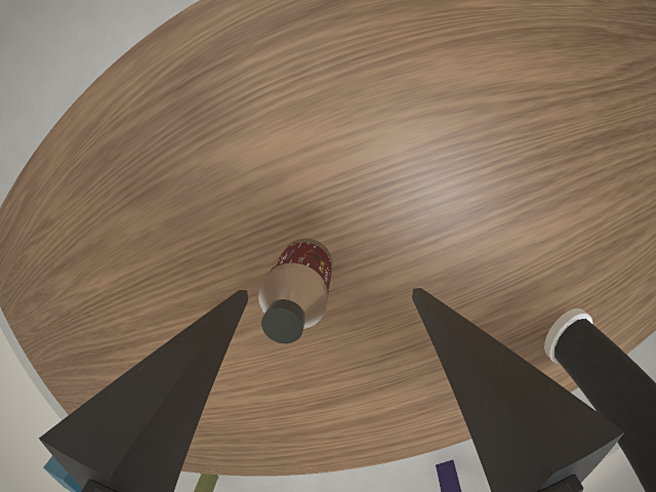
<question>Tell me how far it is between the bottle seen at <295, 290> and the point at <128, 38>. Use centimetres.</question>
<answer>168.0 cm.</answer>
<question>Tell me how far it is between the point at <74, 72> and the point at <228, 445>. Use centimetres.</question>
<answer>201.8 cm.</answer>
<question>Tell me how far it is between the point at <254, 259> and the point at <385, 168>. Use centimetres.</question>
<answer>17.4 cm.</answer>
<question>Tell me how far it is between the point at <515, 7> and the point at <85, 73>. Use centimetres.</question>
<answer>193.3 cm.</answer>
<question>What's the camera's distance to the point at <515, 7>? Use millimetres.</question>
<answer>206 mm.</answer>
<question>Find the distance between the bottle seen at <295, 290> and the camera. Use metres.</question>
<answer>0.211 m.</answer>
